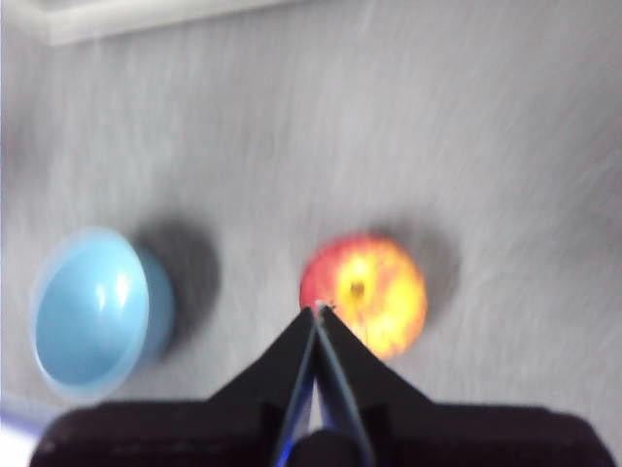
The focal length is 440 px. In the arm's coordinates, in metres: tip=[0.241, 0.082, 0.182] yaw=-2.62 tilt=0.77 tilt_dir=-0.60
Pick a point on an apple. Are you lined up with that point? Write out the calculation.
Apple: pixel (363, 274)
Going straight down, the gripper lands at: (399, 342)
Error right in the image ~ -0.017 m
Error up in the image ~ 0.036 m
Image right, in the arm's axes = (cos(yaw), sin(yaw)) = (cos(-2.62), sin(-2.62)) = (-0.867, -0.498)
Image up, in the arm's axes = (-sin(yaw), cos(yaw)) = (0.498, -0.867)
Move = error right * image right + error up * image up = -0.017 * (-0.867, -0.498) + 0.036 * (0.498, -0.867) = (0.033, -0.023) m
Goal = tip + move = (0.241, 0.082) + (0.033, -0.023) = (0.274, 0.059) m
Distance to move = sqrt(0.033**2 + (-0.023)**2) = 0.040 m
Lined up (within 0.02 m)? 0.040 >= 0.02, so no
